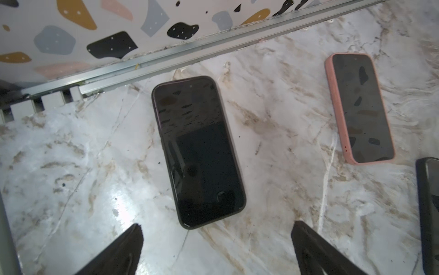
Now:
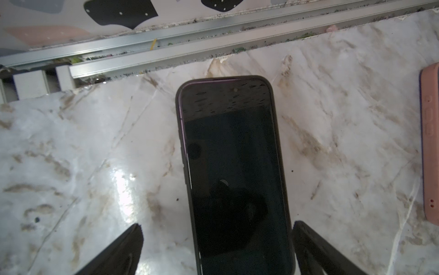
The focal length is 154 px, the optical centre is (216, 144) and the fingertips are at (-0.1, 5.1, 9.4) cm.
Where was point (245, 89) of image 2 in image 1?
[197, 85]
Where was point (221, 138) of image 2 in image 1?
[184, 118]
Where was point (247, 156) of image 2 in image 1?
[204, 128]
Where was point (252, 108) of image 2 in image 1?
[204, 96]
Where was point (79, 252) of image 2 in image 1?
[93, 204]
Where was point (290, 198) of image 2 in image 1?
[240, 155]
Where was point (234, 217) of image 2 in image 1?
[199, 171]
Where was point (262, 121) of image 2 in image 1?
[211, 104]
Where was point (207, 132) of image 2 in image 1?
[174, 115]
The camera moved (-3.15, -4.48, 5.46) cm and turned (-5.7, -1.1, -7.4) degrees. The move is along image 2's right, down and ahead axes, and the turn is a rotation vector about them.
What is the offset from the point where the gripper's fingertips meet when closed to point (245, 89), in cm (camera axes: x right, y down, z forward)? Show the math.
Same point in image 1: (197, 85)
Lens distortion: small
Without the rotation = (197, 85) rotated by (5.7, 1.1, 7.4) degrees = (208, 65)
Shift in x = 208 - 245 = -37 px
Pixels from centre = 208 - 216 = -8 px
Depth = (focal length * move right - pixels from centre * move ahead) / shift = (154 * (-3.15) - (-8) * 5.46) / (-37) = (-485.1 - (-43.68)) / (-37) = -441.42 / (-37) = 11.9 cm
Right of the camera ~ 2.2 cm
Down from the camera ~ -4.0 cm
From the fingertips = (right, down, depth) - fingertips = (2.2, -4.0, 11.9) - (-0.1, 5.1, 9.4) = (2.3, -9.1, 2.5) cm
Would closing now pinch that exact spot? no
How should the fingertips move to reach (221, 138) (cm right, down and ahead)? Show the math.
Same point in image 1: (184, 118)
Lens distortion: small
Without the rotation = (184, 118) rotated by (5.7, 1.1, 7.4) degrees = (191, 98)
Shift in y = 98 - 138 = -40 px
Pixels from centre = 98 - 144 = -46 px
Depth = (focal length * move down - pixels from centre * move ahead) / shift = (154 * (-4.48) - (-46) * 5.46) / (-40) = (-689.92 - (-251.16)) / (-40) = -438.76 / (-40) = 11.0 cm
Right of the camera = (x - centre x) * depth / focal length = (221 - 216) * 11.0 / 154 = 0.4 cm
Down from the camera = (y - centre y) * depth / focal length = (138 - 144) * 11.0 / 154 = -0.4 cm
From the fingertips = (right, down, depth) - fingertips = (0.4, -0.4, 11.0) - (-0.1, 5.1, 9.4) = (0.5, -5.5, 1.6) cm
Would closing now pinch that exact spot? no
